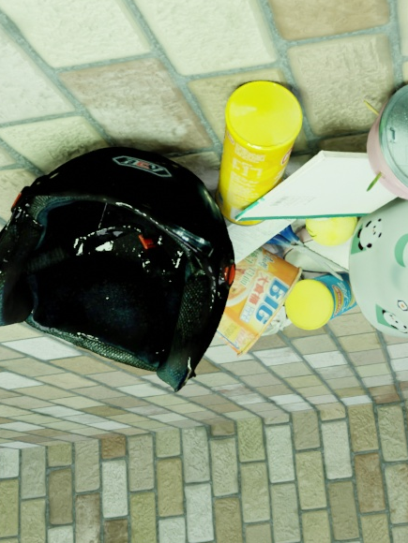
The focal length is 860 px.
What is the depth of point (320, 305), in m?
1.27
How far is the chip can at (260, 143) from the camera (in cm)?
88.3
